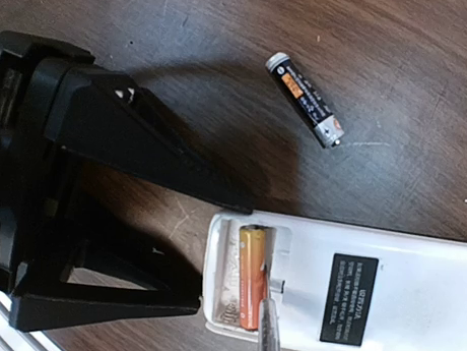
(1) Suppose a detector swapped the horizontal pixel positions of the orange battery at (x=253, y=278) and the remote, with x growing rightward. Would the x-value it gives the orange battery at (x=253, y=278) be too large or too small?
Solution: too large
(2) If a scanner swept across the photo starting from its right edge, which would it reach first, the remote or the orange battery at (x=253, y=278)?
Solution: the remote
(3) If the photo were a map with north at the top, would the remote be south of the loose battery at (x=306, y=98)?
Solution: yes
(4) If only the left half of the picture were kept, would the loose battery at (x=306, y=98) be cropped out?
Solution: yes
